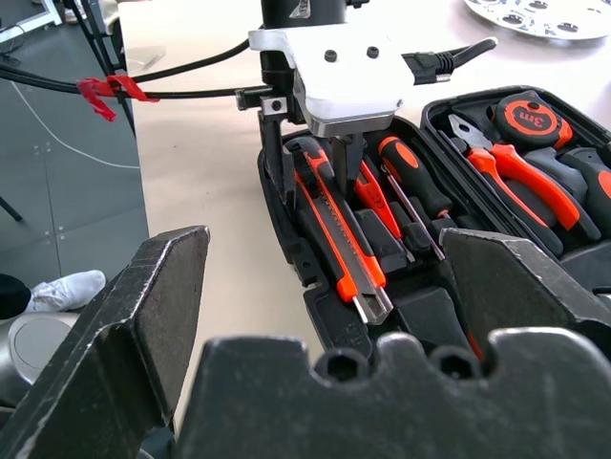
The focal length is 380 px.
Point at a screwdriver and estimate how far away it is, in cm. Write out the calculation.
Position in the image: (326, 215)
Edges: (315, 242), (356, 222)
Size in pixels = √((356 - 315)² + (242 - 222)²) = 46 px
Physical size ≈ 3.0 cm
Depth = focal length × physical size / size in pixels = 380 × 3.0 / 46 = 24.8 cm
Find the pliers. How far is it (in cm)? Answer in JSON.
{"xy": [495, 162], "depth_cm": 28.8}
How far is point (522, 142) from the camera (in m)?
0.308
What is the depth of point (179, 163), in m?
0.344
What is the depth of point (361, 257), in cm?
23.9
